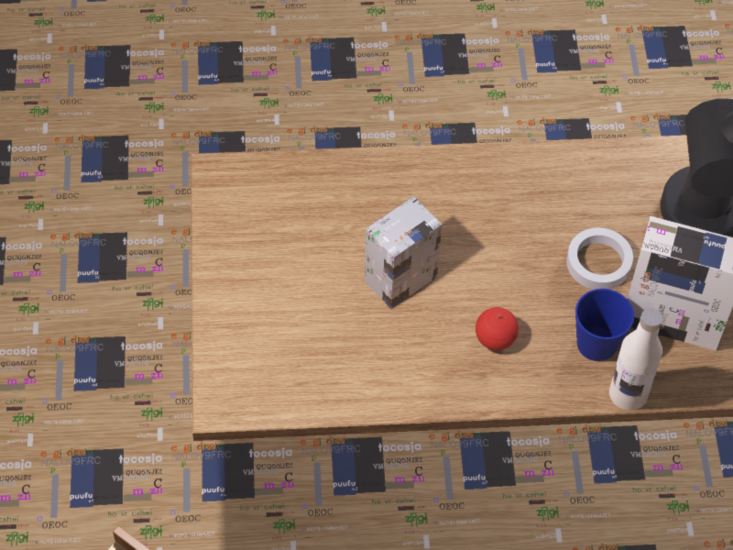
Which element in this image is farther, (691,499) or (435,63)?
(435,63)

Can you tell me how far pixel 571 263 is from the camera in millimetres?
2788

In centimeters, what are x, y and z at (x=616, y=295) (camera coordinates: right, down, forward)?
(38.4, 3.2, 268.3)

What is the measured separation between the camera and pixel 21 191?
3.69m

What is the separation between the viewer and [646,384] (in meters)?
2.61

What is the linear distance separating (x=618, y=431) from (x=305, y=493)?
2.052ft

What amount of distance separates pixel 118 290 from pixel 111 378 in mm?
204

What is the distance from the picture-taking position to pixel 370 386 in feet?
8.83

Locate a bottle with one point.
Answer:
(638, 363)

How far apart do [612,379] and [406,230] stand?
0.39 m

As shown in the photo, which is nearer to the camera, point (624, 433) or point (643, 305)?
point (643, 305)

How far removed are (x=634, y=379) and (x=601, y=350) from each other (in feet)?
0.33

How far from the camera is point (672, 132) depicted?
12.469 ft

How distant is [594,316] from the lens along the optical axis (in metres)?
2.73

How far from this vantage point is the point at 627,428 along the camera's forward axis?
341.7 cm

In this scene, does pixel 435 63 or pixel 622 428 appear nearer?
pixel 622 428

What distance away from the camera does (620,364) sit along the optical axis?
259.6 cm

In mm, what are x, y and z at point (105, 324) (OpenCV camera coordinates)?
(-526, 101, 3522)
